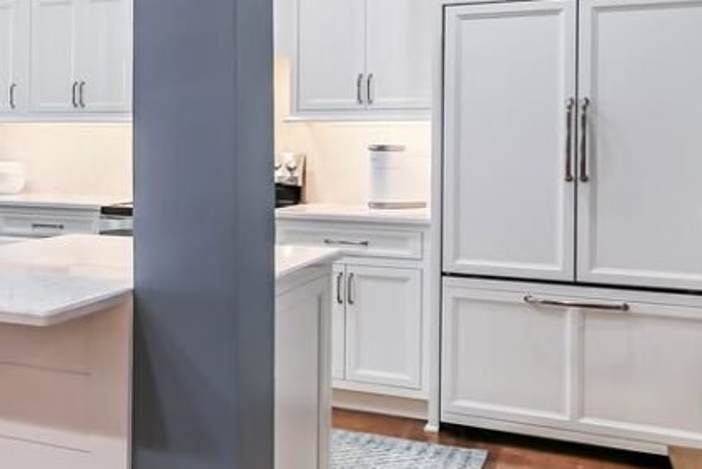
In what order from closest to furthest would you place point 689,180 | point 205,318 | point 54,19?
point 205,318
point 689,180
point 54,19

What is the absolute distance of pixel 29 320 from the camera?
5.15 feet

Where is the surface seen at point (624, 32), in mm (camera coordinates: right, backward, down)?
(976, -3661, -749)

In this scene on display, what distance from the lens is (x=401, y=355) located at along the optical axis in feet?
13.7

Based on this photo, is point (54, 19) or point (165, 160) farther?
point (54, 19)

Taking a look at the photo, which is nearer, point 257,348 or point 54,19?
point 257,348

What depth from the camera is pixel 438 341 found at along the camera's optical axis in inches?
158

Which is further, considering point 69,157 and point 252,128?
point 69,157

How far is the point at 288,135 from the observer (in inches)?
193

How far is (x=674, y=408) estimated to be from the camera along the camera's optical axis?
12.3ft

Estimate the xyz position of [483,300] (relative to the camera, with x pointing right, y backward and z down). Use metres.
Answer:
(0.50, -3.92, 0.25)

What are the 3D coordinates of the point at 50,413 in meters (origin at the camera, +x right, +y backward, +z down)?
(-0.64, -1.96, 0.38)

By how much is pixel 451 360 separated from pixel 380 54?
1370 millimetres

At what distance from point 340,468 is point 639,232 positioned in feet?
4.59

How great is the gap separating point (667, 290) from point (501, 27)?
1.14 m

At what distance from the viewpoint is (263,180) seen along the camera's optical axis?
2.03 meters

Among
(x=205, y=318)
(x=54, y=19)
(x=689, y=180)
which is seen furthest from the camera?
(x=54, y=19)

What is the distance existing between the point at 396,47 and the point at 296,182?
924mm

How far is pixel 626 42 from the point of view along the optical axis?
12.0ft

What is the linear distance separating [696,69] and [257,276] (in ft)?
7.40

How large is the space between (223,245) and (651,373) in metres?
2.37

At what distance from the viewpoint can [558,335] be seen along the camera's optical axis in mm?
3852

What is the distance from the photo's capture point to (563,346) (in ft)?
12.6
